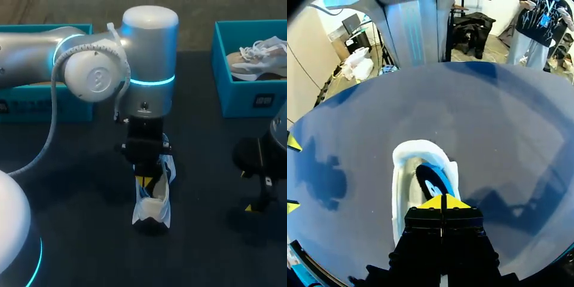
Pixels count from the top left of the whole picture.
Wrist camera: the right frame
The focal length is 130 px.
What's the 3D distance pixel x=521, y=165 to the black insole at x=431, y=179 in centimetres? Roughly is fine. roughly 20 cm
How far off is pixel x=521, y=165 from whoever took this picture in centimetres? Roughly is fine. roughly 20 cm
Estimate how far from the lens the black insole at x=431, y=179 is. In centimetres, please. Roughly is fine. roughly 12 cm
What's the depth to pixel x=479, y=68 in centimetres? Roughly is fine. roughly 30 cm
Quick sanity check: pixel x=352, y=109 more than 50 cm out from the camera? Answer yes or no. no
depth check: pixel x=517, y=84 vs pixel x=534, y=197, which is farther pixel x=517, y=84
